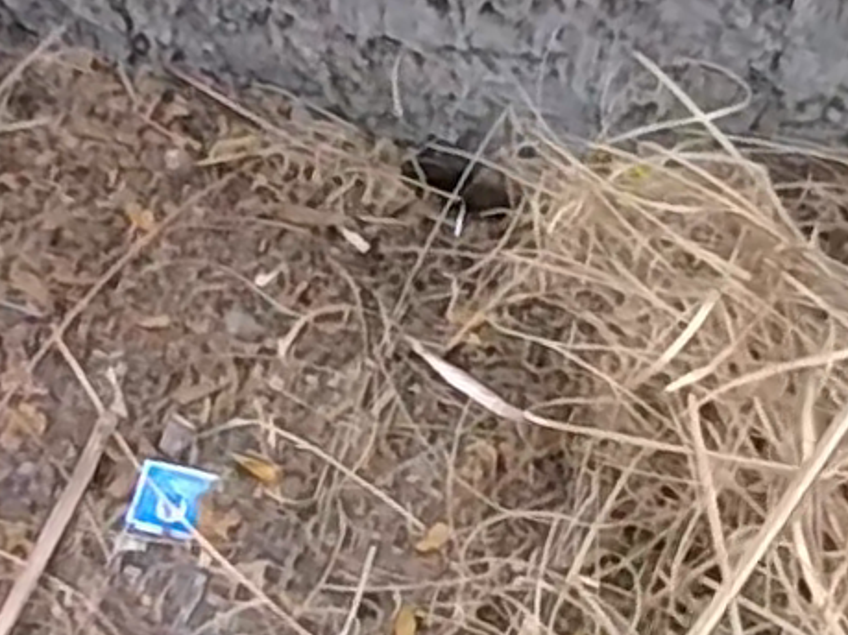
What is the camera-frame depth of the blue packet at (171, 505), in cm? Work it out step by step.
Edges: (181, 465), (159, 537)
True size parallel to the image plane ≈ 6.3 cm
Size in pixels = sqrt((181 - 159)^2 + (537 - 465)^2) = 75 px
Focal length ≈ 1110 px
Depth = focal length * true size / size in pixels = 1110 * 6.3 / 75 = 93.2 cm
